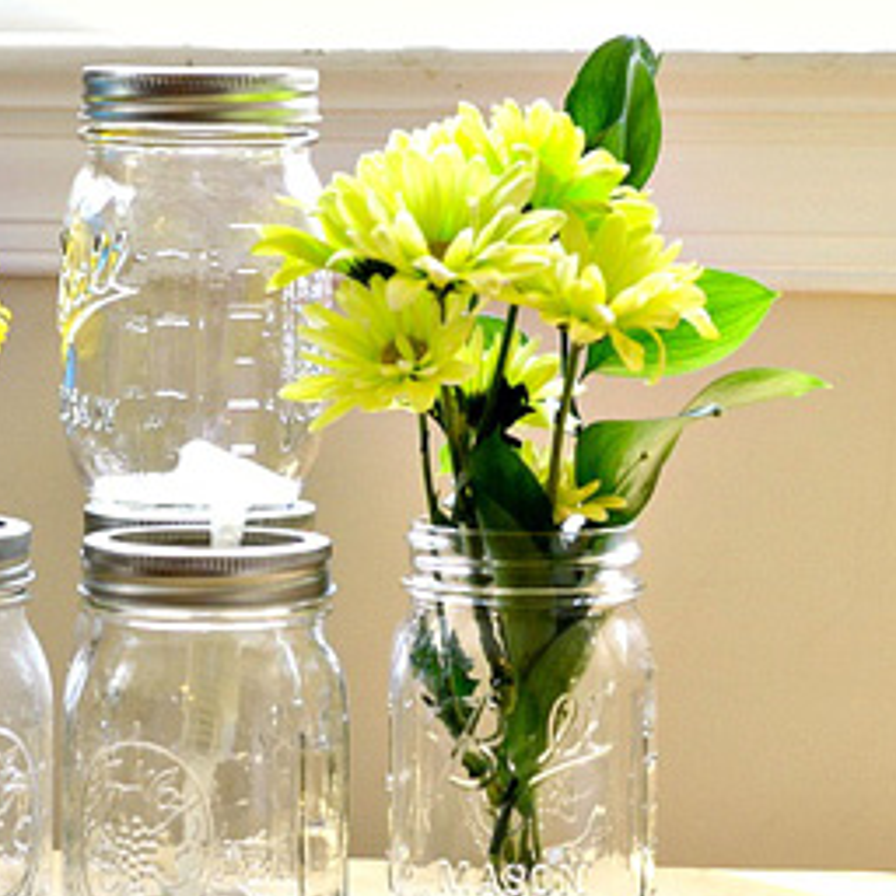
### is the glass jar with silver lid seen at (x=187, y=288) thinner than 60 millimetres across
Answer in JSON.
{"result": false}

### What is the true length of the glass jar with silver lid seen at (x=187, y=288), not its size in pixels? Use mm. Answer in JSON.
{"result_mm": 142}

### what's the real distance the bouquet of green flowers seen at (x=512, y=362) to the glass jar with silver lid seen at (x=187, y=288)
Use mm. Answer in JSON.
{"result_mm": 122}

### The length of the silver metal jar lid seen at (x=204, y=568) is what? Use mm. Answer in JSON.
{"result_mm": 68}

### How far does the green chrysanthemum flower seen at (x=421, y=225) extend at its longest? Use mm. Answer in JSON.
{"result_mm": 84}

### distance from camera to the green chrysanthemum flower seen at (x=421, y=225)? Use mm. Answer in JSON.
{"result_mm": 1013}

